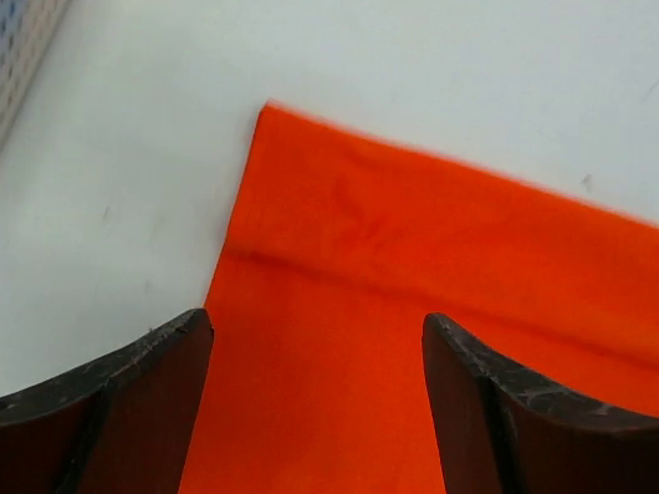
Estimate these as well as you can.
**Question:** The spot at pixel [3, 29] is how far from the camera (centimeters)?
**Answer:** 21.6

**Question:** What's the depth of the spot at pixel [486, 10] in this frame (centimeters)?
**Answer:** 34.6

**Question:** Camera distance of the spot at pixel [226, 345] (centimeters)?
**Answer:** 27.6

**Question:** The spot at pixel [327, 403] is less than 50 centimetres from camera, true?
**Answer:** Yes

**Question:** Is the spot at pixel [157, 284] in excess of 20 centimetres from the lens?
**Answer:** Yes

